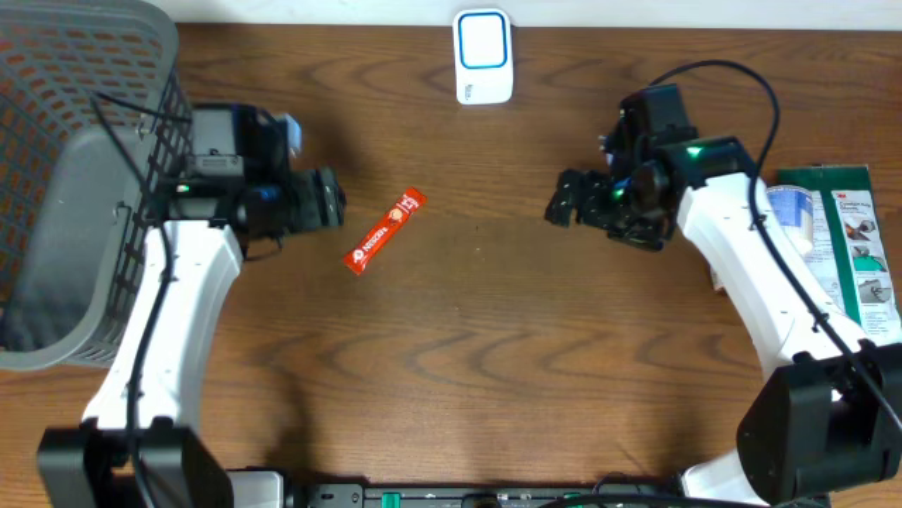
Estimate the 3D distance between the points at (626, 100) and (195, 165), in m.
0.428
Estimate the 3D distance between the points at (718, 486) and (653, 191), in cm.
28.9
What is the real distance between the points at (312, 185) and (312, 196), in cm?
1.2
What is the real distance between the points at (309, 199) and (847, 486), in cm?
55.0
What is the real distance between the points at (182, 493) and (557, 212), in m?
0.490
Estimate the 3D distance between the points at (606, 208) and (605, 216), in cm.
1.2
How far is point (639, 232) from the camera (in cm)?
74.2
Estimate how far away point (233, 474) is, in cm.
68.2
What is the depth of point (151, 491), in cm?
40.2
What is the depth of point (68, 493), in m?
0.402
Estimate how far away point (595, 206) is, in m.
0.729
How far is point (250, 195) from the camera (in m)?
0.564
